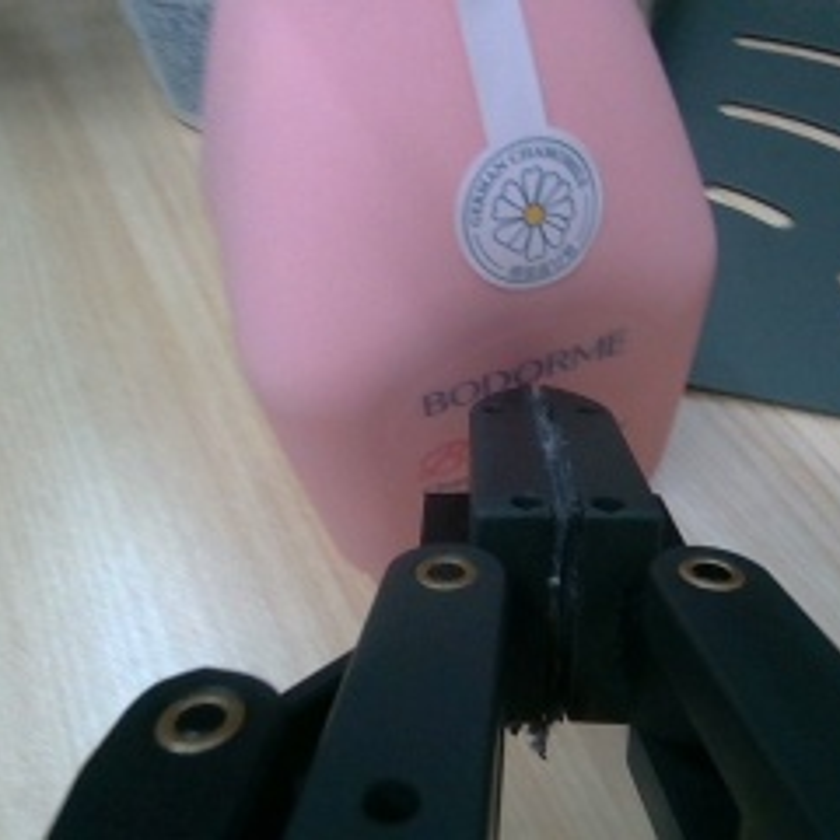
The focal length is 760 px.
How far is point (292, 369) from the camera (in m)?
0.095
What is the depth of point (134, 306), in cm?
20.5
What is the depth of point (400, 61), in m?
0.084
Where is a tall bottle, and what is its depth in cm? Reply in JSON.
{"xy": [456, 201], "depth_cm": 8.9}
